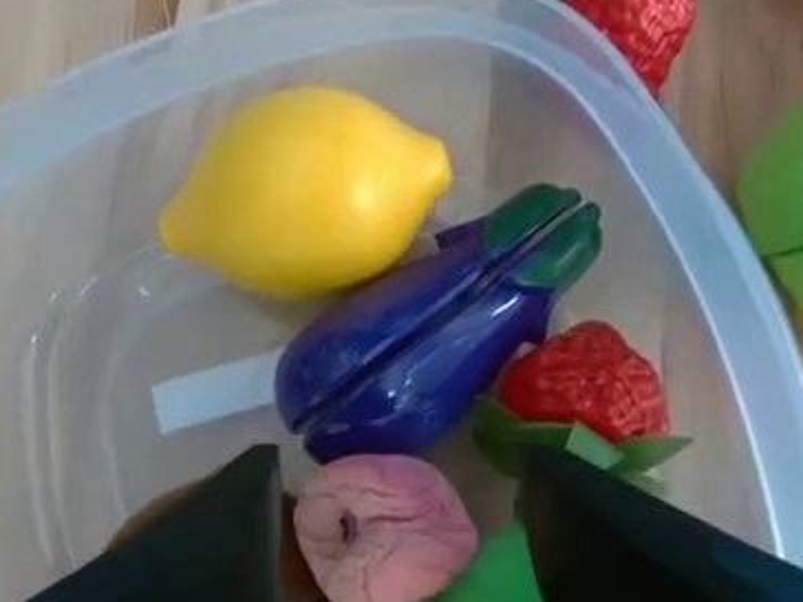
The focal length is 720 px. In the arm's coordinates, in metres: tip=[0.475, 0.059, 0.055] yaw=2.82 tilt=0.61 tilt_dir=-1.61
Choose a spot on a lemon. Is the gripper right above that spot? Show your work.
Lemon: at (301, 186)
Going straight down, the gripper lands at: (414, 475)
Offset right in the picture ≈ -0.021 m
Offset up in the picture ≈ 0.054 m
Picture right, in the arm's axes = (cos(yaw), sin(yaw)) = (cos(2.82), sin(2.82)) = (-0.949, 0.316)
Picture up, in the arm's axes = (-sin(yaw), cos(yaw)) = (-0.316, -0.949)
Move = offset right × picture right + offset up × picture up = -0.021 × (-0.949, 0.316) + 0.054 × (-0.316, -0.949) = (0.003, -0.058) m
Goal = tip + move = (0.475, 0.059) + (0.003, -0.058) = (0.478, 0.001) m
Length of the move = √(0.003² + (-0.058)²) = 0.058 m
Lined up (within 0.02 m)? 0.058 ≥ 0.02, so no
